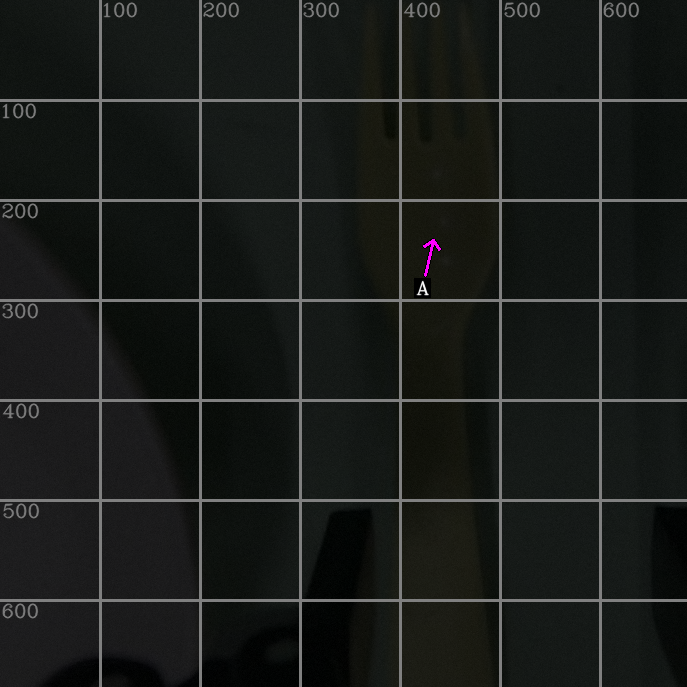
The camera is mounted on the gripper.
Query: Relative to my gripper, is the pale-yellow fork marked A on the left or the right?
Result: left
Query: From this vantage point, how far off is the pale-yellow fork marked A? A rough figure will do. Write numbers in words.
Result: sixteen centimetres
